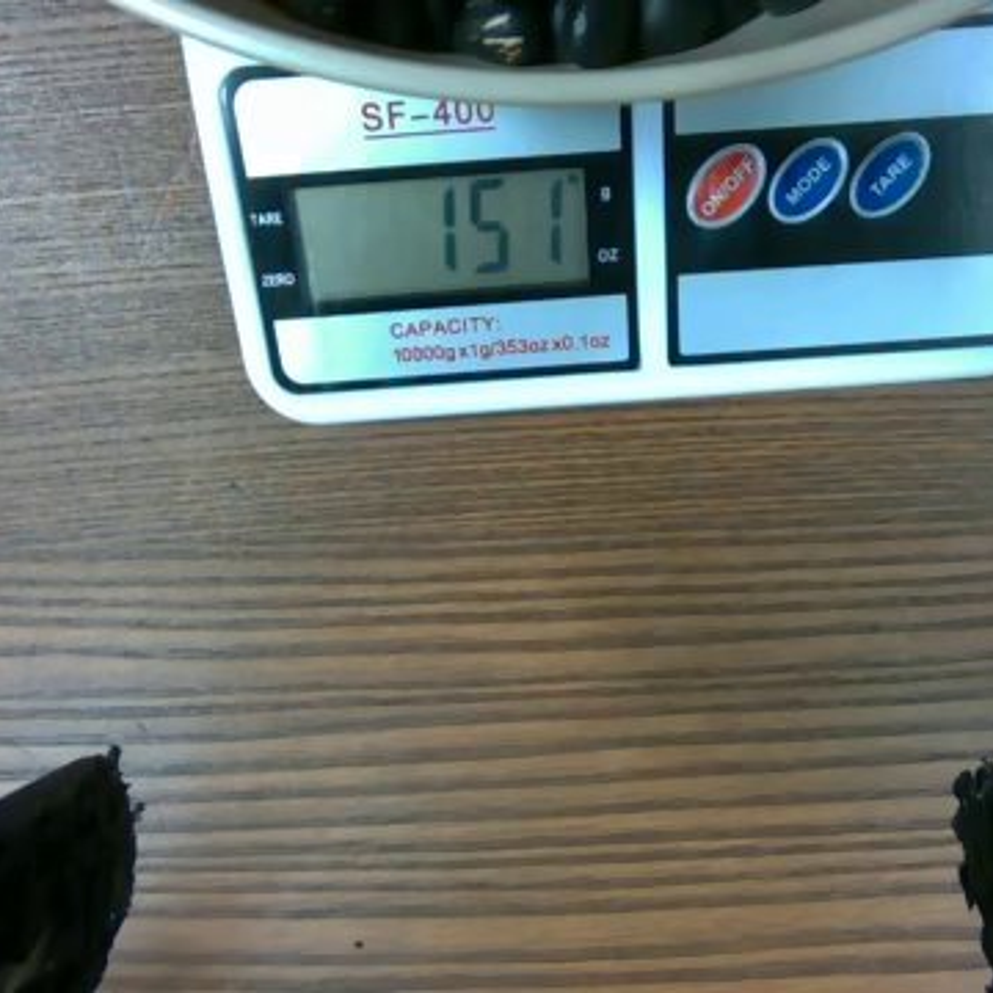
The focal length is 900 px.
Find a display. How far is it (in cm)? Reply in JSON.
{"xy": [459, 233], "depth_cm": 15.7}
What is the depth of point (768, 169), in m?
0.154
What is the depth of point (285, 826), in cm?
21.2
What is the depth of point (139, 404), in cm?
18.4
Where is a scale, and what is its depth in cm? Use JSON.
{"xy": [795, 233], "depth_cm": 15.8}
